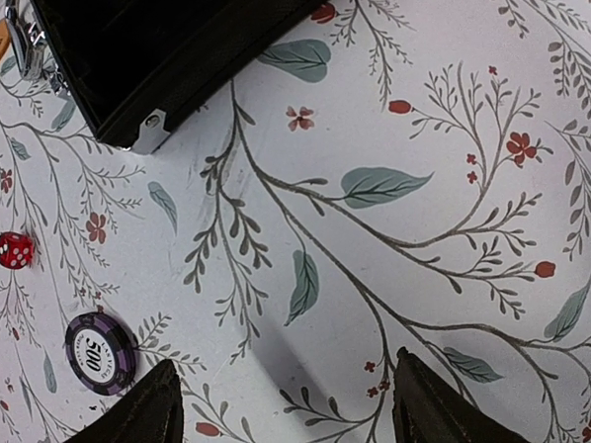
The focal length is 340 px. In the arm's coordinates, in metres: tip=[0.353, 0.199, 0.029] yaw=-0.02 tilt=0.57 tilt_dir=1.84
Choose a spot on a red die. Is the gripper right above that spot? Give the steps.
Red die: at (15, 247)
Going straight down, the gripper lands at: (299, 352)
Error right in the picture ≈ -0.145 m
Error up in the picture ≈ 0.037 m
Picture right, in the arm's axes = (cos(yaw), sin(yaw)) = (cos(-0.02), sin(-0.02)) = (1.000, -0.020)
Picture up, in the arm's axes = (-sin(yaw), cos(yaw)) = (0.020, 1.000)
Move = error right × picture right + error up × picture up = -0.145 × (1.000, -0.020) + 0.037 × (0.020, 1.000) = (-0.144, 0.040) m
New position = tip + move = (0.353, 0.199) + (-0.144, 0.040) = (0.209, 0.239) m
Distance to move = √((-0.144)² + 0.040²) = 0.149 m
Lined up (within 0.02 m)? 0.149 ≥ 0.02, so no
